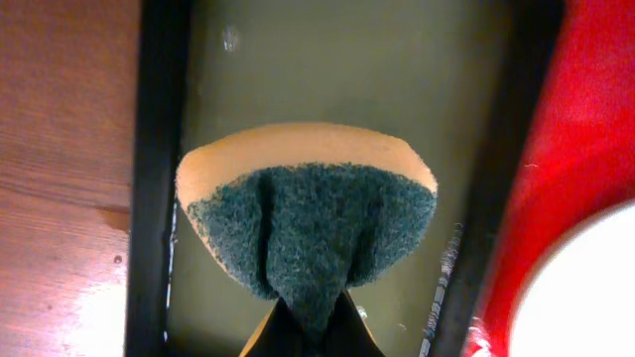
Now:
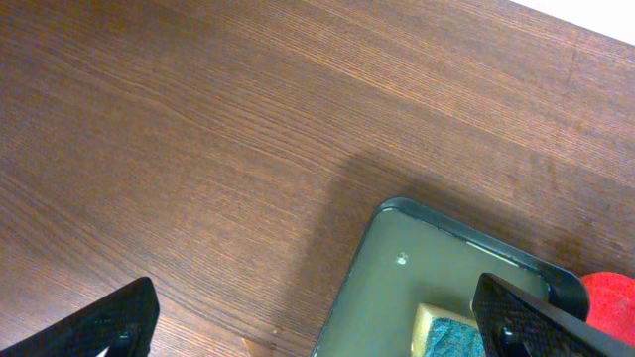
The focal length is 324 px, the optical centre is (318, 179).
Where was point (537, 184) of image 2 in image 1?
out of view
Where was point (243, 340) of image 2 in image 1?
[97, 212]
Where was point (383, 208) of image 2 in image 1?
out of view
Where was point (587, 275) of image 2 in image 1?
out of view
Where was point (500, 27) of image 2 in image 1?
out of view
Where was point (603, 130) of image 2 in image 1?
out of view
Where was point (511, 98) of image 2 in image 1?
out of view
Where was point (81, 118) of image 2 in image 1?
out of view
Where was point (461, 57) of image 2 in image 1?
out of view
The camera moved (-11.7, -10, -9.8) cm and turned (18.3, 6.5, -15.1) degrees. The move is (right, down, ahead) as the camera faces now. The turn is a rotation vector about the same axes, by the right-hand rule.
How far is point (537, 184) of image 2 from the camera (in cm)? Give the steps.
Match in image 1: out of view, so can't triangulate
Depth ≈ 31.0 cm
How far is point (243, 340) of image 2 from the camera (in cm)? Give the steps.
Match in image 1: (97, 212)
Lens distortion: small
With the camera's turn undone = (97, 212) rotated by (-18.3, -6.5, 15.1) degrees = (7, 255)
Shift in x = 7 − 243 = -236 px
Pixels from centre = 7 − 318 = -311 px
Depth = (focal length × move right − pixels from centre × move ahead) / shift = (324 × (-11.7) − (-311) × (-9.8)) / (-236) = (-3790.8 − 3047.8) / (-236) = -6838.6 / (-236) = 29.0 cm
